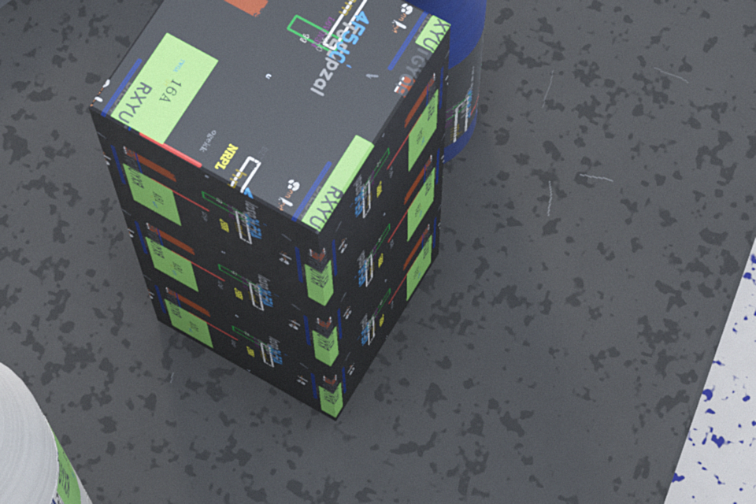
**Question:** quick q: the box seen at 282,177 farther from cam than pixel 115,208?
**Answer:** No.

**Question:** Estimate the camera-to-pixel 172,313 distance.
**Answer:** Roughly 75.2 cm.

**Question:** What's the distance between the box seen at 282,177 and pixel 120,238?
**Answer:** Roughly 20.4 cm.

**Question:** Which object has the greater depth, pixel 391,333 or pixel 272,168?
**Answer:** Pixel 391,333.

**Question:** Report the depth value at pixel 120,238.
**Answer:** Roughly 78.3 cm.

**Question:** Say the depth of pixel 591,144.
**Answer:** Roughly 79.4 cm.

